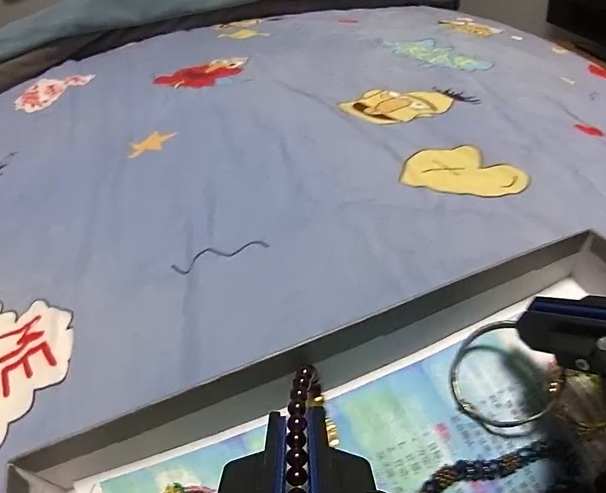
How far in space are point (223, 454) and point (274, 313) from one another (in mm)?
75

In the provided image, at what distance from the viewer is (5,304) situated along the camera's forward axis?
217 mm

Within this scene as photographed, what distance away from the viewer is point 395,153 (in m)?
0.313

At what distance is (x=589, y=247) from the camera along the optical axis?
18.3 cm

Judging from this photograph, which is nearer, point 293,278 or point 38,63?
point 293,278

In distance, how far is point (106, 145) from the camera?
1.241 feet

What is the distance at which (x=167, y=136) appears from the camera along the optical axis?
37.4 centimetres

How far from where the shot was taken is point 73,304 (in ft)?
0.703

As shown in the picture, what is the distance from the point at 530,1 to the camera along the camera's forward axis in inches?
51.38

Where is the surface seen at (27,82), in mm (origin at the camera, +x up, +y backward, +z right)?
(360, -662, -544)

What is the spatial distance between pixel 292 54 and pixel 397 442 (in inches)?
21.75

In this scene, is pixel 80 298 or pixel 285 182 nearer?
pixel 80 298

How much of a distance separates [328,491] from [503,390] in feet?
0.381

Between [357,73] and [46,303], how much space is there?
42.1 cm

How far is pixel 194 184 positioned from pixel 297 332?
0.159 m

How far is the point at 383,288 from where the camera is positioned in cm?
20.6

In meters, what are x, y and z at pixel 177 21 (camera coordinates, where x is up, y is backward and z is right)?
(0.508, -0.795, -0.266)

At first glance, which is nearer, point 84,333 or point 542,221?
point 84,333

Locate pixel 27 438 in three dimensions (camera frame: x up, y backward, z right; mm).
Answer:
(-84, -149, -131)

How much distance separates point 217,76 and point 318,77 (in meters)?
0.133

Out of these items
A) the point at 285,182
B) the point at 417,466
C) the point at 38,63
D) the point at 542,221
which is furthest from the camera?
the point at 38,63

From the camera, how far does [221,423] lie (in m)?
0.146

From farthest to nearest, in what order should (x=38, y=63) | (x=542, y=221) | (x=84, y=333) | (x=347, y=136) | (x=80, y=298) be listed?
(x=38, y=63) > (x=347, y=136) > (x=542, y=221) > (x=80, y=298) > (x=84, y=333)
